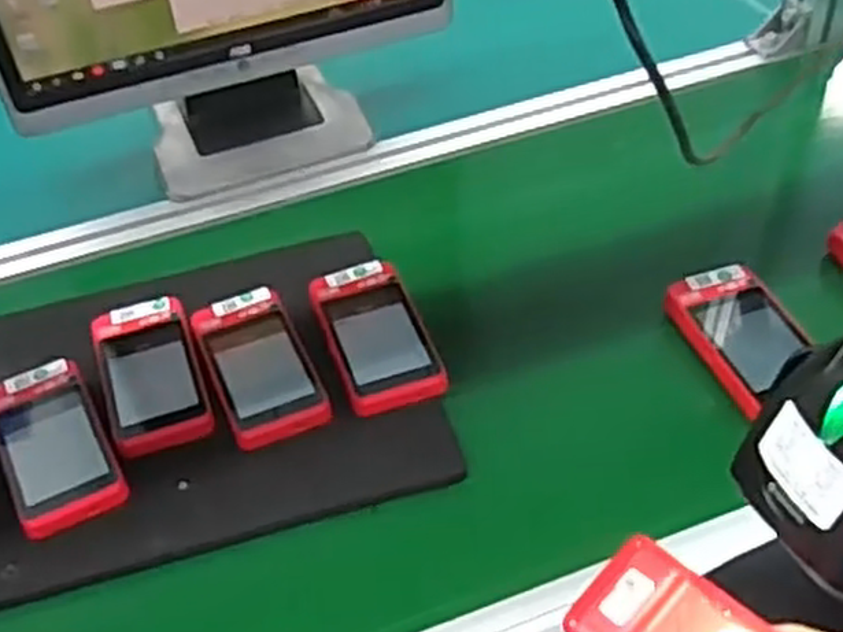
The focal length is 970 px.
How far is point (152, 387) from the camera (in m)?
0.634
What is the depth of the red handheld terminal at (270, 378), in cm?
64.1
